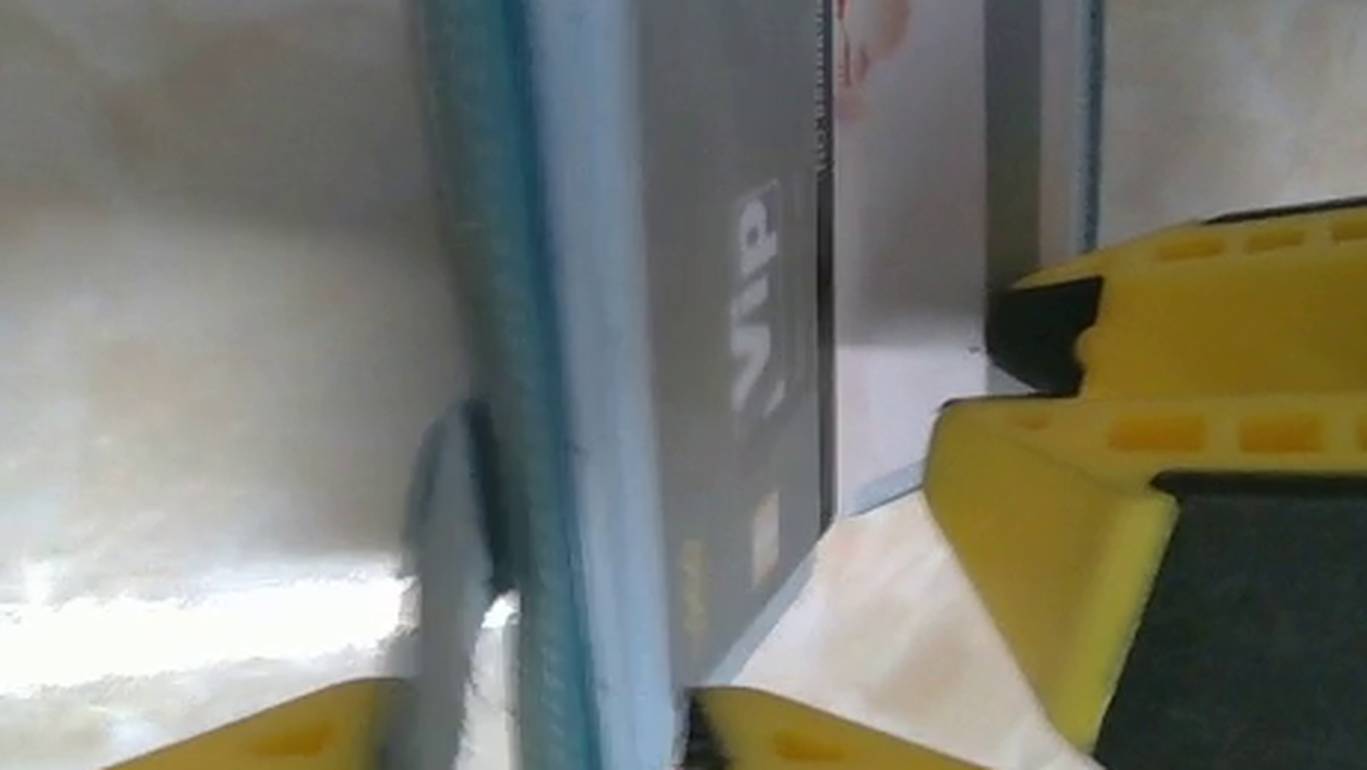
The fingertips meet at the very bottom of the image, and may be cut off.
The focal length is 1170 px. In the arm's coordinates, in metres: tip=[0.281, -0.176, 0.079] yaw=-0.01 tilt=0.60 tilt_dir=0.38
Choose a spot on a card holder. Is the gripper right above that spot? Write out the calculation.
Card holder: pixel (476, 185)
Where the gripper would land: (279, 479)
Error right in the picture ~ 0.005 m
Error up in the picture ~ 0.042 m
Picture right, in the arm's axes = (cos(yaw), sin(yaw)) = (cos(-0.01), sin(-0.01)) = (1.000, -0.010)
Picture up, in the arm's axes = (-sin(yaw), cos(yaw)) = (0.010, 1.000)
Move = error right * picture right + error up * picture up = 0.005 * (1.000, -0.010) + 0.042 * (0.010, 1.000) = (0.005, 0.042) m
Target = tip + move = (0.281, -0.176) + (0.005, 0.042) = (0.286, -0.134) m
Distance to move = sqrt(0.005**2 + 0.042**2) = 0.042 m
Lined up (within 0.02 m)? 0.042 >= 0.02, so no
